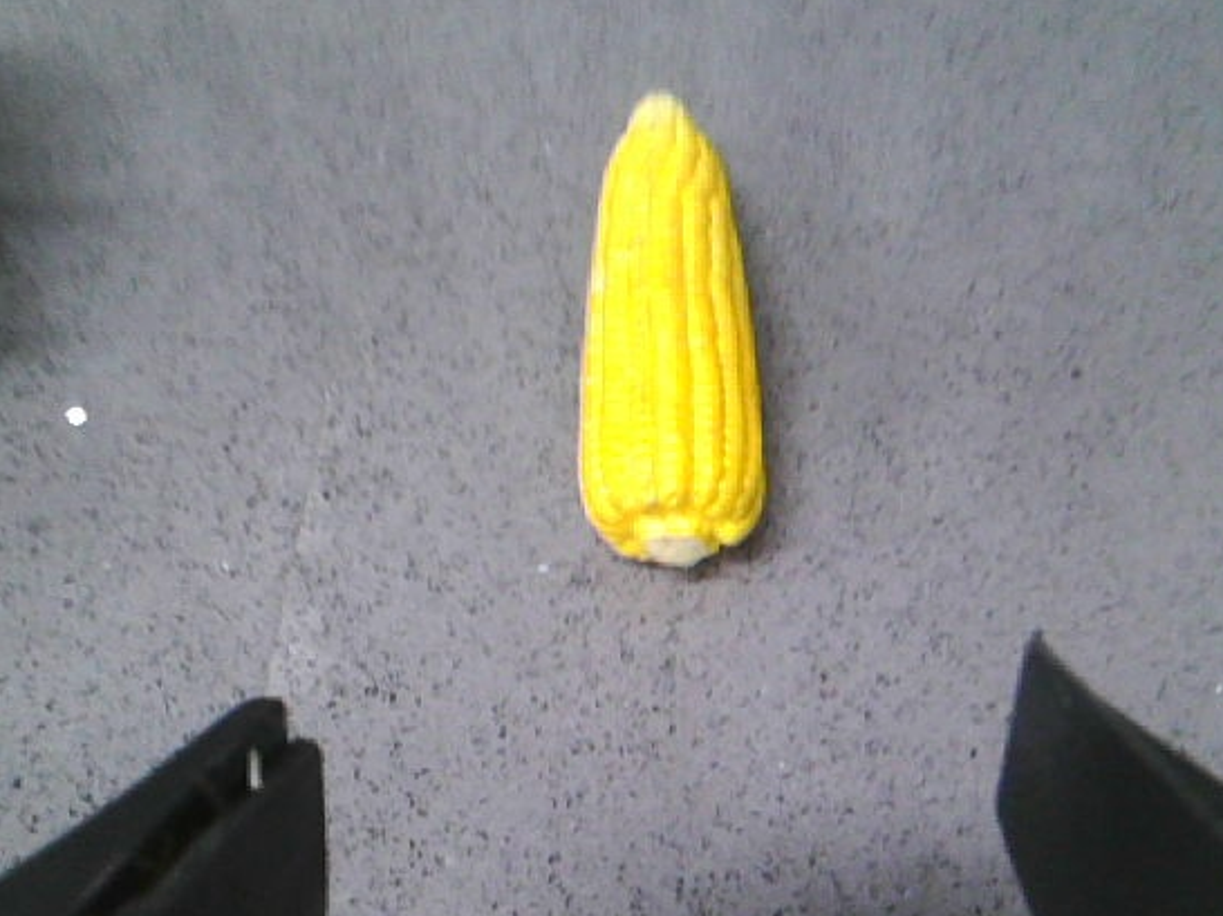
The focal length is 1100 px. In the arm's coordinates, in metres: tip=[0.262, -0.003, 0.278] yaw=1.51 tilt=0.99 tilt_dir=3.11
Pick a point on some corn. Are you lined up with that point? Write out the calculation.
Corn: at (673, 460)
Where the gripper would land if lowered vertically: below the picture
Offset right in the picture ≈ 0.000 m
Offset up in the picture ≈ 0.126 m
Picture right, in the arm's axes = (cos(yaw), sin(yaw)) = (cos(1.51), sin(1.51)) = (0.061, 0.998)
Picture up, in the arm's axes = (-sin(yaw), cos(yaw)) = (-0.998, 0.061)
Move = offset right × picture right + offset up × picture up = 0.000 × (0.061, 0.998) + 0.126 × (-0.998, 0.061) = (-0.126, 0.008) m
Target = tip + move = (0.262, -0.003) + (-0.126, 0.008) = (0.136, 0.005) m
Length of the move = √((-0.126)² + 0.008²) = 0.126 m
Lined up (within 0.02 m)? 0.126 ≥ 0.02, so no
